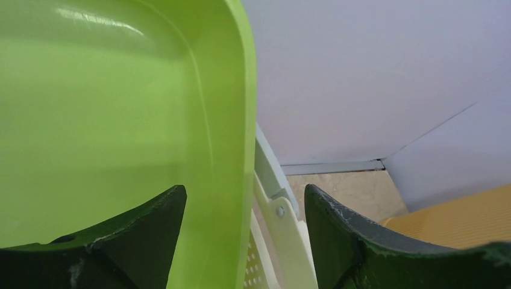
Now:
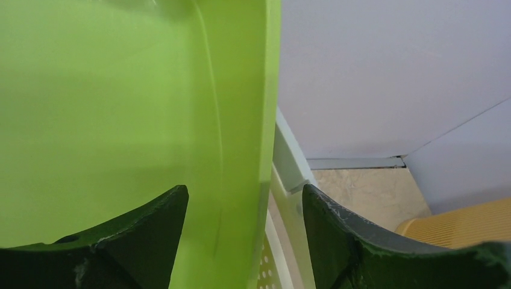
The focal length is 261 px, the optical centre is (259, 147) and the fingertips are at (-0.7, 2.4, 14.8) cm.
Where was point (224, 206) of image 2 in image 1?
[215, 206]
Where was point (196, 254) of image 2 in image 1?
[191, 251]
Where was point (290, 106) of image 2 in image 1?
[270, 119]
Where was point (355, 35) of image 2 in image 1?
[327, 60]
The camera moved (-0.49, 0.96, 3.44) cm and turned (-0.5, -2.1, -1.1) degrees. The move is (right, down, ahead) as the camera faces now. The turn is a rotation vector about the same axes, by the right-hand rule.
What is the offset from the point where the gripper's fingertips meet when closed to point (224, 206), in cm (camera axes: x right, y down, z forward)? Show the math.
In image 1: (215, 206)
Lens distortion: small
Without the rotation = (215, 206) rotated by (0.5, 2.1, 1.1) degrees = (224, 203)
Parallax in y = 203 - 206 = -3 px, too small to triangulate
Depth by eye ≈ 17.5 cm
Right of the camera = (x - centre x) * depth / focal length = (224 - 259) * 17.5 / 261 = -2.3 cm
Down from the camera = (y - centre y) * depth / focal length = (206 - 147) * 17.5 / 261 = 4.0 cm
Offset = (right, down, depth) - fingertips = (-2.3, 4.0, 17.5) - (-0.7, 2.4, 14.8) = (-1.6, 1.6, 2.7) cm
Between the fingers? no
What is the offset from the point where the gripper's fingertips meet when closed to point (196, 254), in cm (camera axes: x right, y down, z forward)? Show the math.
In image 1: (191, 251)
Lens distortion: small
Without the rotation = (191, 251) rotated by (0.5, 2.1, 1.1) degrees = (199, 246)
Parallax in y = 246 - 254 = -8 px, too small to triangulate
Depth by eye ≈ 19.2 cm
Right of the camera = (x - centre x) * depth / focal length = (196 - 259) * 19.2 / 261 = -4.6 cm
Down from the camera = (y - centre y) * depth / focal length = (254 - 147) * 19.2 / 261 = 7.9 cm
Offset = (right, down, depth) - fingertips = (-4.6, 7.9, 19.2) - (-0.7, 2.4, 14.8) = (-3.9, 5.5, 4.4) cm
Between the fingers? no
